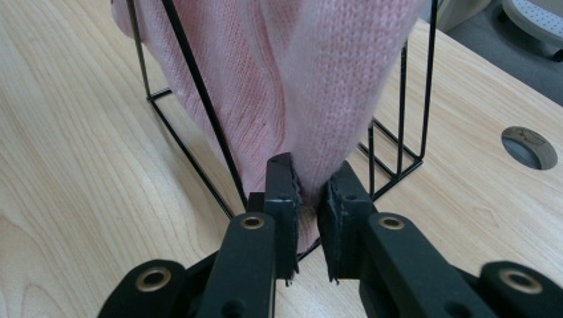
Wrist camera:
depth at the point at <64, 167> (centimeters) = 22.0
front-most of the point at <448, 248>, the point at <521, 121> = point at <448, 248>
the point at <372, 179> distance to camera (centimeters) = 22.3
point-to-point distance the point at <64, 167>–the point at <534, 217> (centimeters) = 37.1
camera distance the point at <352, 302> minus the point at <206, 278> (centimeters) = 12.0
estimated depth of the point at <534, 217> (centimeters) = 22.9
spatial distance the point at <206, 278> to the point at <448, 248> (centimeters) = 20.4
